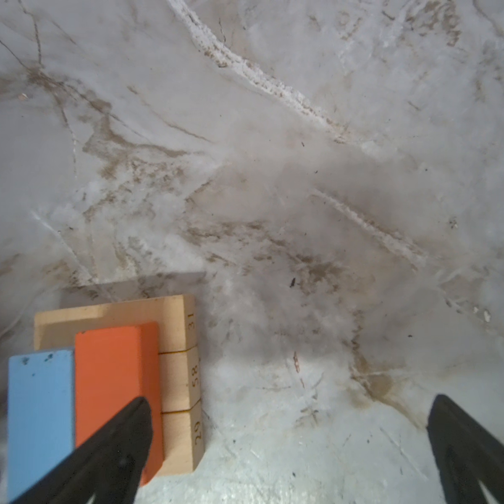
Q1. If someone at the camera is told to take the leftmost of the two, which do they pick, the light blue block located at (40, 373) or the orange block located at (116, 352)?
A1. the light blue block

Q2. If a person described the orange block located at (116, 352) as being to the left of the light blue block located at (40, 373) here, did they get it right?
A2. no

